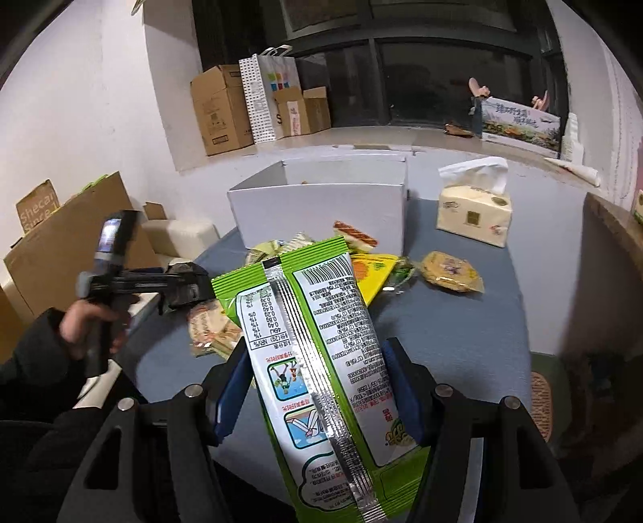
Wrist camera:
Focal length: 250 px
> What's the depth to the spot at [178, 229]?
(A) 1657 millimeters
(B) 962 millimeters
B
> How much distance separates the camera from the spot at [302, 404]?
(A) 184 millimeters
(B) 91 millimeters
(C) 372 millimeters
B
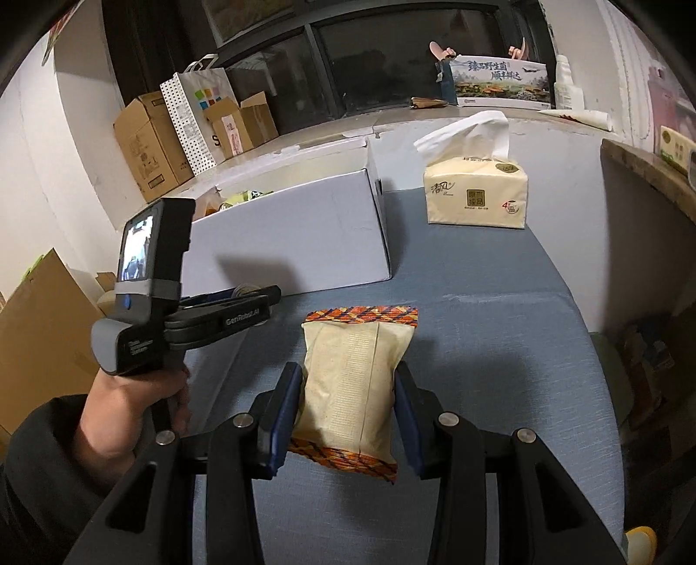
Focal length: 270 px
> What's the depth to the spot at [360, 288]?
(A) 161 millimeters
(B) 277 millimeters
B
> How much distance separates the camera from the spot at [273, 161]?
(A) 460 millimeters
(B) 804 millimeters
A
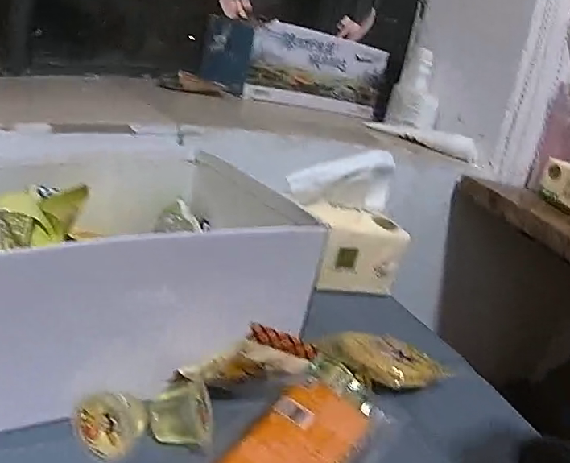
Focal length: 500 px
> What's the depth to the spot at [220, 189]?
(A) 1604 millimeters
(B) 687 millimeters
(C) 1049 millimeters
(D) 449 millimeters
D
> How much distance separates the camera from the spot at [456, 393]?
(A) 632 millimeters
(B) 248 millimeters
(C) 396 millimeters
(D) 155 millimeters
C
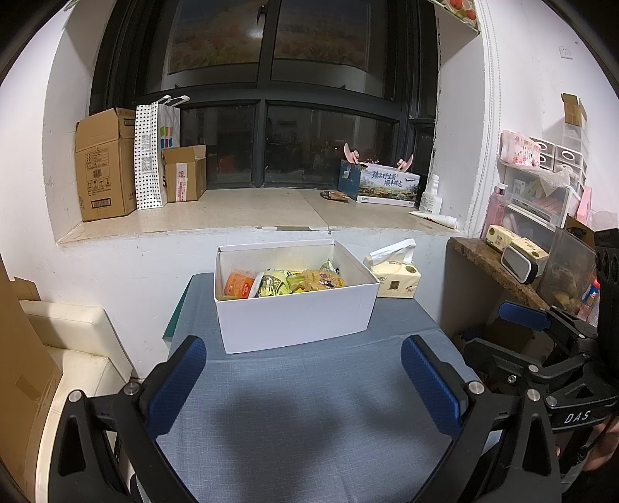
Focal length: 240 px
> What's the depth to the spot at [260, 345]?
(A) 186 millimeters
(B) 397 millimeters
B
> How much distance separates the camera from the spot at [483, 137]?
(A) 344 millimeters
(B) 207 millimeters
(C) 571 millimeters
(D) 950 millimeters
C
